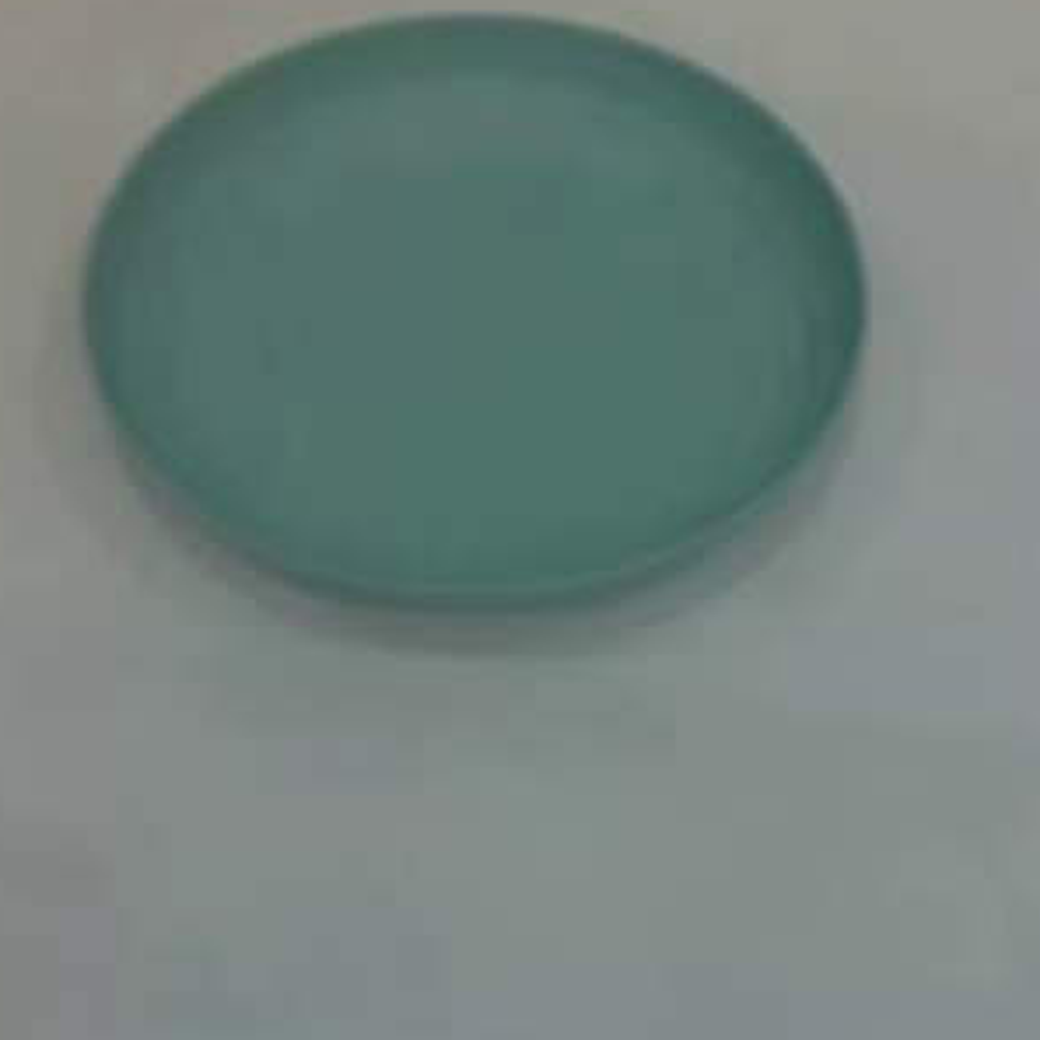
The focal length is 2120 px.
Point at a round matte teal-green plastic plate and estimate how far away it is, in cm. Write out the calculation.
Pixel: (474, 306)
Edges: (89, 313), (863, 313)
Size in the image = 863 - 89 = 774 px
Real size: about 20.3 cm
Depth = focal length * real size / size in the image = 2120 * 20.3 / 774 = 55.6 cm
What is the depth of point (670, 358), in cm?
56.5
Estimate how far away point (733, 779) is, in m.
0.509
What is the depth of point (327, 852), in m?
0.498
